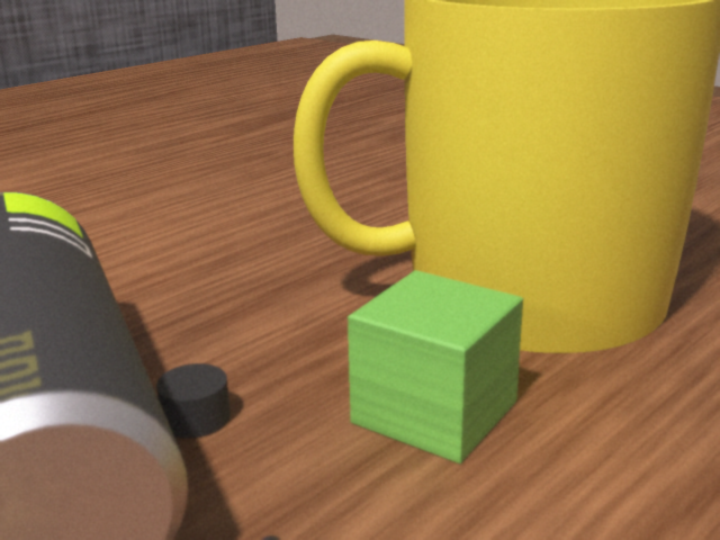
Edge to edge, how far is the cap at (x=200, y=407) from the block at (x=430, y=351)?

34 mm.

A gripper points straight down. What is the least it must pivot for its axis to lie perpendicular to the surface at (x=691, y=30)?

90°.

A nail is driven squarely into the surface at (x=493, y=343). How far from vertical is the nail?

90°.

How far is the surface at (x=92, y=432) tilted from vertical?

0°.

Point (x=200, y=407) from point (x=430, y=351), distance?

65 mm.

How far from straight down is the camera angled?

66°.

